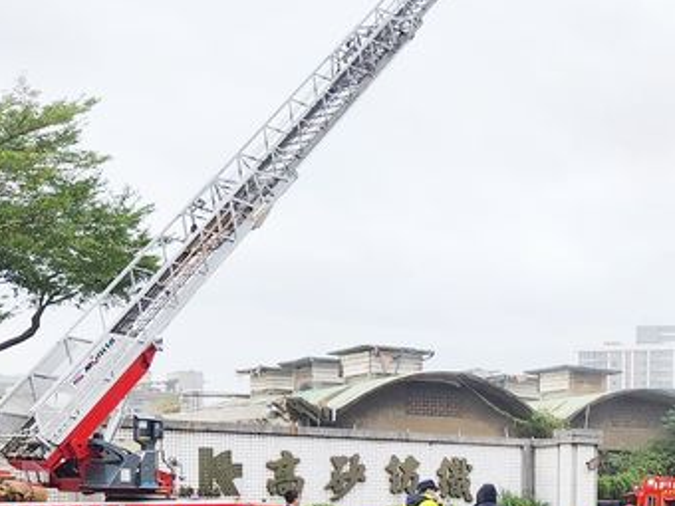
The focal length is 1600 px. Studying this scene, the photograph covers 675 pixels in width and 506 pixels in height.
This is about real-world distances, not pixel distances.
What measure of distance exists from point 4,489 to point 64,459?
2.18 meters

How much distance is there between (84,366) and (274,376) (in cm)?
4932

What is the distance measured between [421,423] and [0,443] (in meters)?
33.3

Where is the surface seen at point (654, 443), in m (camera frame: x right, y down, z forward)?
(12.73, 7.66, 63.97)

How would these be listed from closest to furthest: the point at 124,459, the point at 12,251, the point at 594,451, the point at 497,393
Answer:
the point at 124,459 → the point at 12,251 → the point at 594,451 → the point at 497,393

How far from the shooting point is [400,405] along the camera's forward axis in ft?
188

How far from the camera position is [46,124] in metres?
34.3

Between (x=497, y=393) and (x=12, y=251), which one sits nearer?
(x=12, y=251)

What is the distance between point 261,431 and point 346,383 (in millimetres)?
29559

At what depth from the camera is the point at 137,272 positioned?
3176cm

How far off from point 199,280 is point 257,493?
826 centimetres

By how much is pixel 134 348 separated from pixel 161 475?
2460mm

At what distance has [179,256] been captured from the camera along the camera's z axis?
27914 millimetres

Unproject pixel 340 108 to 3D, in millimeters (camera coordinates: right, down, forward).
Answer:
(55, -2602, 28901)

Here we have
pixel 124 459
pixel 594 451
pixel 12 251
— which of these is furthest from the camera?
pixel 594 451

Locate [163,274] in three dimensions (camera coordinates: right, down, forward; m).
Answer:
(-2.99, 0.38, 27.73)

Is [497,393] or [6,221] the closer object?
[6,221]

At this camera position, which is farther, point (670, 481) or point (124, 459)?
point (670, 481)

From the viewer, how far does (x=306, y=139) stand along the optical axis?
2872cm

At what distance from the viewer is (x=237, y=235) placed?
28113 millimetres

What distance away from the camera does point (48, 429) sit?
2568 centimetres

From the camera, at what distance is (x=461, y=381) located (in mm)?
59036

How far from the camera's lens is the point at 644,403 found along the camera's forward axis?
6576 cm
